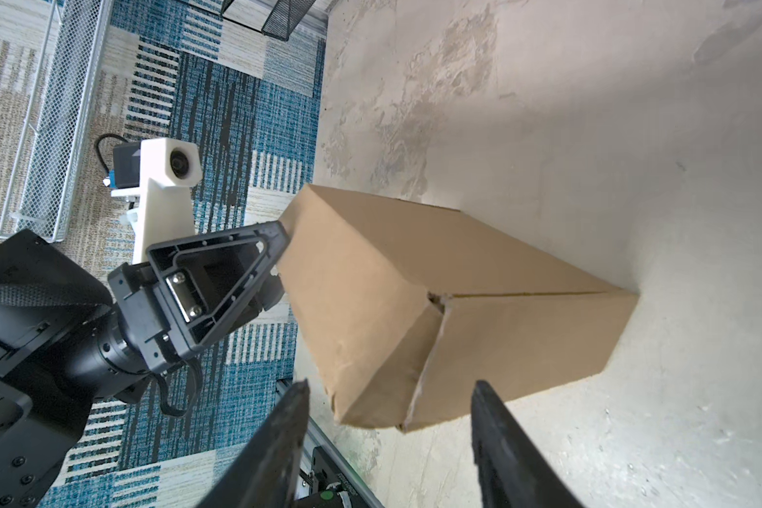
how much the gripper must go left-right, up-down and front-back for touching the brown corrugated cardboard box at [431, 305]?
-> right: 0.015m, up: 0.015m, forward: 0.021m
